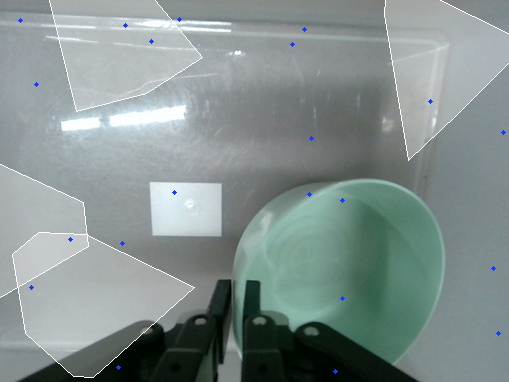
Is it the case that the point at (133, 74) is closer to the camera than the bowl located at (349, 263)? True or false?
True.
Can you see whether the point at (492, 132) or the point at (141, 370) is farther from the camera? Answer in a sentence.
Looking at the point at (492, 132) and the point at (141, 370), the one further back is the point at (492, 132).
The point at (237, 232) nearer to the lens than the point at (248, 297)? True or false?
False.
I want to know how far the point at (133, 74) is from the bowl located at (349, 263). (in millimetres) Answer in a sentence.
As the crow flies, the point at (133, 74) to the bowl located at (349, 263) is 170 mm.
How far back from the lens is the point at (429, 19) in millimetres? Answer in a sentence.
The camera is separated from the point at (429, 19) by 165 mm.
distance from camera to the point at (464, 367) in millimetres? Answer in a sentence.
The range from the camera to the point at (464, 367) is 215 mm.
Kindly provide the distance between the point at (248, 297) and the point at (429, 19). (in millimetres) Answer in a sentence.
distance from the point at (248, 297) to the point at (429, 19) is roughly 173 mm
